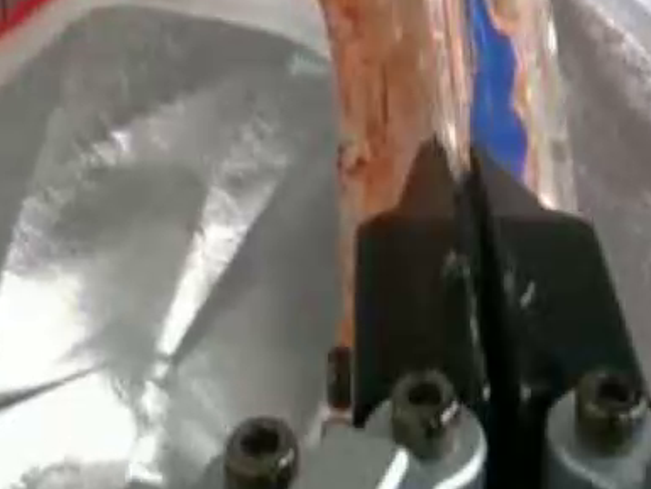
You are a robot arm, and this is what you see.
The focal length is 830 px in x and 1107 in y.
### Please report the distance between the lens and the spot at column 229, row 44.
~0.241 metres

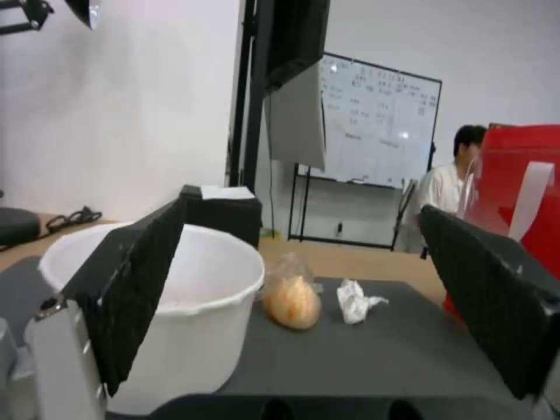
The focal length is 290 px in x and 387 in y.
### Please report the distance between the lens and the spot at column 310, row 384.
~0.330 metres

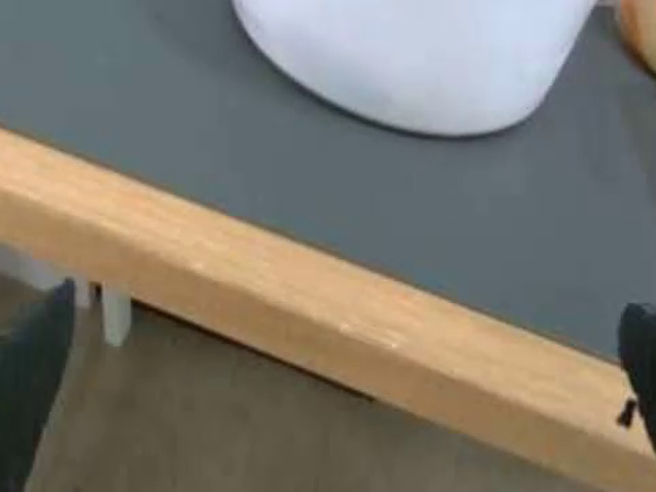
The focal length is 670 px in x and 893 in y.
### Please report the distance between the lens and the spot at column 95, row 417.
~1.115 metres

